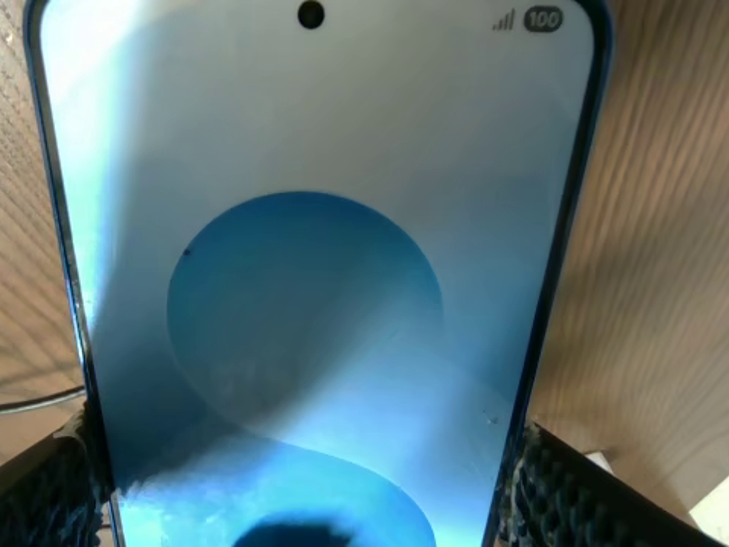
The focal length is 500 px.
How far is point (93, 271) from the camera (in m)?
0.079
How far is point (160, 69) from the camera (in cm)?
6.6
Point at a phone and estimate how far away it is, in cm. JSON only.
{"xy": [315, 154], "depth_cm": 7.0}
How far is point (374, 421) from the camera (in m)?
0.086
